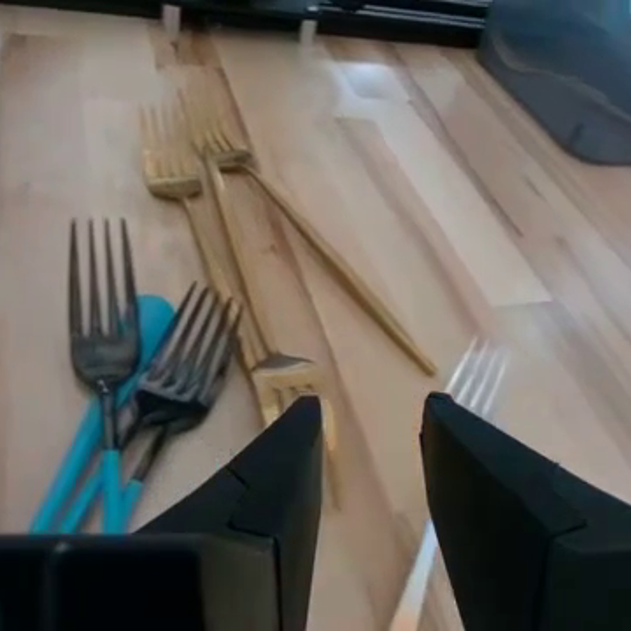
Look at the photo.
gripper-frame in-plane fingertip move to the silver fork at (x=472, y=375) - right by 55mm / down by 58mm
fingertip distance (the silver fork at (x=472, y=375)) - 156mm
